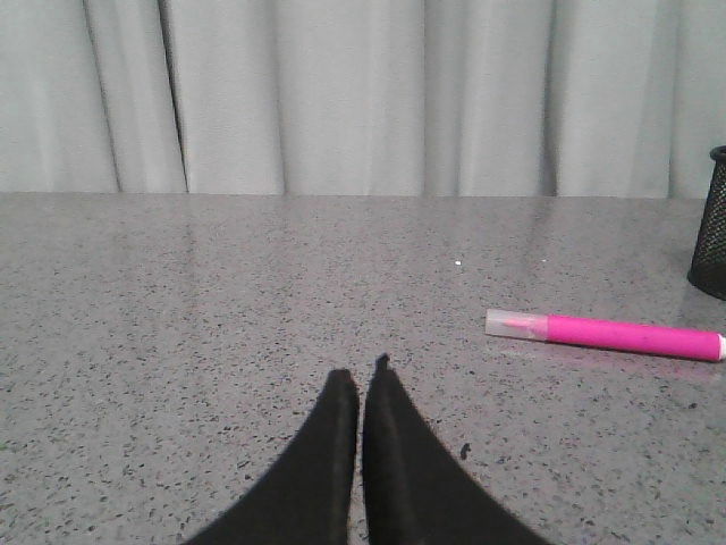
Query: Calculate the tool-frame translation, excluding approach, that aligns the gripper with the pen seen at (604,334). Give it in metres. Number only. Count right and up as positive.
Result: [0.141, -0.087]
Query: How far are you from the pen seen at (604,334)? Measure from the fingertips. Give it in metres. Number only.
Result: 0.251
